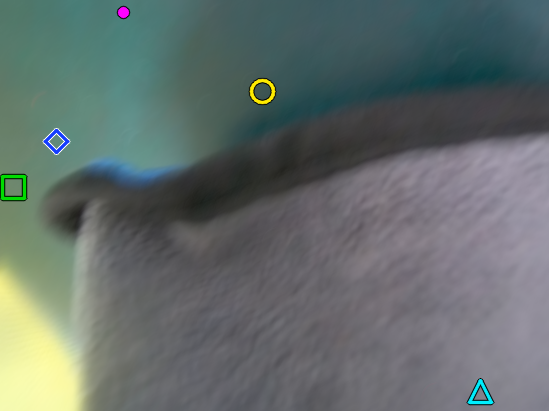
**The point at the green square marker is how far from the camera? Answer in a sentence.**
The point at the green square marker sits 21.2 cm from the camera.

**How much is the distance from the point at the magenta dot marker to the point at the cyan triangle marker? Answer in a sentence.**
The straight-line distance between the point at the magenta dot marker and the point at the cyan triangle marker is 16.4 cm.

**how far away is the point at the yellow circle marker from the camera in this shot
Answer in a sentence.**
In camera coordinates, the point at the yellow circle marker has a depth of 12.2 cm.

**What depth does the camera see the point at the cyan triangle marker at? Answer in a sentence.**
In this image, the depth of the point at the cyan triangle marker is roughly 6.4 cm.

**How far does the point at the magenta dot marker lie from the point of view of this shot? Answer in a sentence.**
Judging by eye, the point at the magenta dot marker is 13.7 cm from the camera.

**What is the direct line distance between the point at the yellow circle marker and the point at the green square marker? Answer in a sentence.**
From the point at the yellow circle marker to the point at the green square marker it is 16.9 cm.

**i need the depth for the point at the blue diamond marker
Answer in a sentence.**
The scene depth at the point at the blue diamond marker is 18.3 cm.

